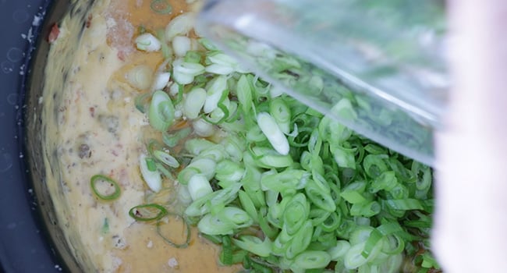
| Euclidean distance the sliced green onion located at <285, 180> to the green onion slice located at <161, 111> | 0.063 m. |
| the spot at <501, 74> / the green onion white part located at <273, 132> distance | 0.182 m. |
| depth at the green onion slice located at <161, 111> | 0.459 m. |
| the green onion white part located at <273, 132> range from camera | 0.448 m. |
